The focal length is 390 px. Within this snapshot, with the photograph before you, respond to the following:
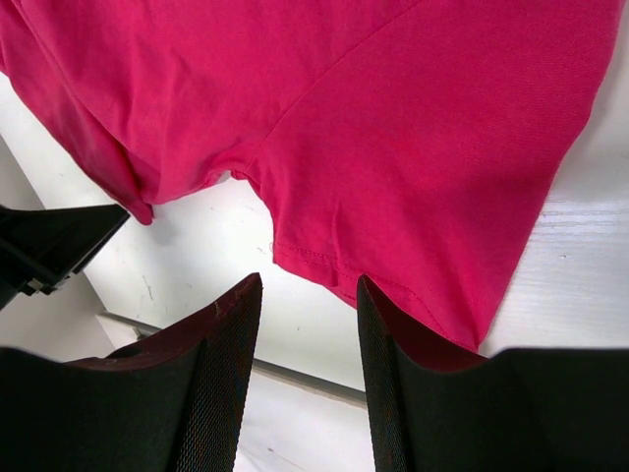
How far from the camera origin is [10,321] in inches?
25.83

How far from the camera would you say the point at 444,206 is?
0.177m

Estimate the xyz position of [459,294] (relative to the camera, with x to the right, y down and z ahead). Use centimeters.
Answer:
(6.8, 3.1, 19.2)

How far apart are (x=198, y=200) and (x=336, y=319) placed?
151 mm

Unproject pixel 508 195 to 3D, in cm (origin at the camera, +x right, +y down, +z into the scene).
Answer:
(7.7, -1.6, 15.9)

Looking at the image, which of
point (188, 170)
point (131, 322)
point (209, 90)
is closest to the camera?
point (209, 90)

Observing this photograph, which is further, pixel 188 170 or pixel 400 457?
pixel 188 170

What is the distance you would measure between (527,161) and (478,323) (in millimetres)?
87

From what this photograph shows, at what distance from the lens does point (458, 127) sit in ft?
0.511

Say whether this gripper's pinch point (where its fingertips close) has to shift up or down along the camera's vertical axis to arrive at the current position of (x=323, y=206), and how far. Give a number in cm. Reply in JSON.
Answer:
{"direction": "up", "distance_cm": 3.4}

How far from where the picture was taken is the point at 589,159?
5.42 inches

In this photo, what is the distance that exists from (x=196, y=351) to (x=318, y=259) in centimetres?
15.4

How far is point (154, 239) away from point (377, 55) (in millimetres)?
336

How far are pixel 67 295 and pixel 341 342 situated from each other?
2.161ft

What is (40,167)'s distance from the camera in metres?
0.557

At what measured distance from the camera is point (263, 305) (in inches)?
13.13

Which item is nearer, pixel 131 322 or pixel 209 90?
pixel 209 90

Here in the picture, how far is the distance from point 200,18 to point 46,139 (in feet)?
1.279

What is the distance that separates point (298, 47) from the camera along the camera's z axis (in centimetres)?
18.3

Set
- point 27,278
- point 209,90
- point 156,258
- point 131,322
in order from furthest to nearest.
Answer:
point 131,322 → point 156,258 → point 27,278 → point 209,90

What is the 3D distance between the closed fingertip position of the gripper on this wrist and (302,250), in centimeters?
8.4

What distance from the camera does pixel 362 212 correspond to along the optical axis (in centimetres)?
20.4

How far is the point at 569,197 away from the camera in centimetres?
14.7

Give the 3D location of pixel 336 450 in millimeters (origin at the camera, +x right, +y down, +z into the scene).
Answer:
(13, 207, 364)

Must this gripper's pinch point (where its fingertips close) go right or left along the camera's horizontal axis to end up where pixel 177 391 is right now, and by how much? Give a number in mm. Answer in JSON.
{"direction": "left", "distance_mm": 19}

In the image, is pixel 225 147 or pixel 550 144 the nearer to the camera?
pixel 550 144

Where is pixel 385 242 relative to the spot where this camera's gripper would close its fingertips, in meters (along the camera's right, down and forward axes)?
(0.038, -0.014, 0.053)
